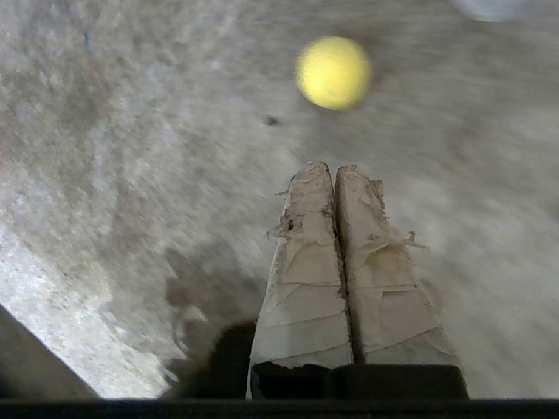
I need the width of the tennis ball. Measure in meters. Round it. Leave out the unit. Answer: 0.07
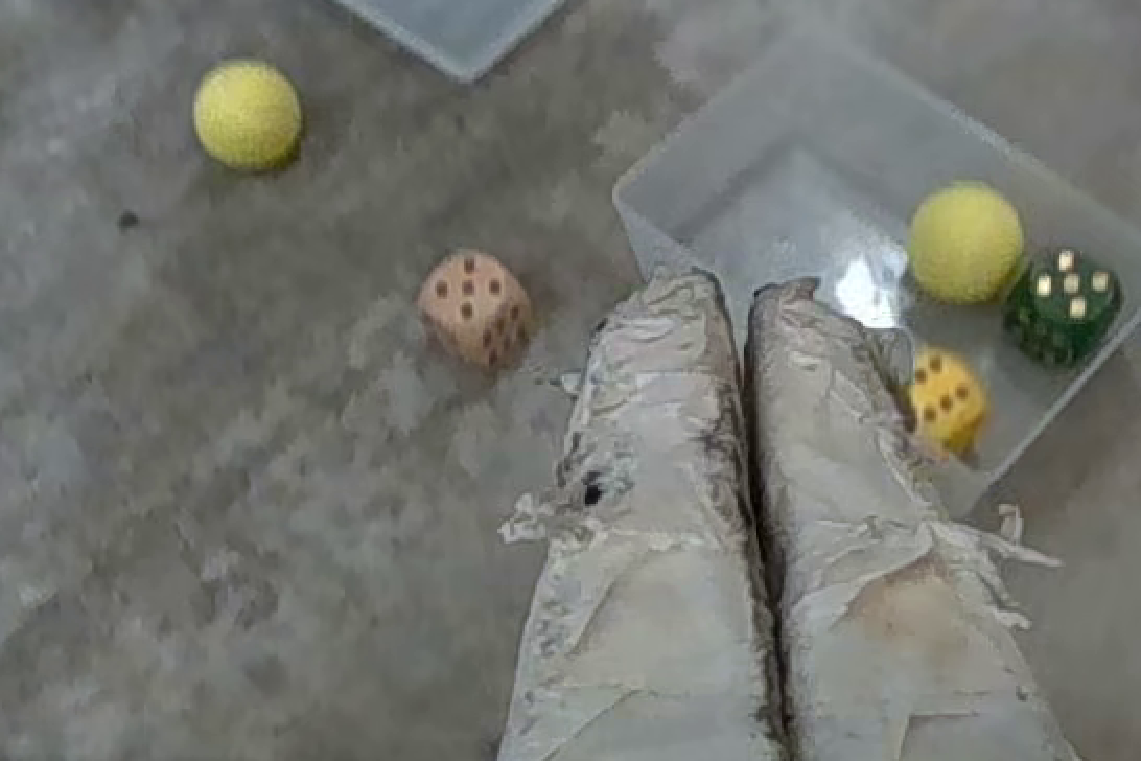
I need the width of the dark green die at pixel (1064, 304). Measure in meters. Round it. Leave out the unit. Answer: 0.06
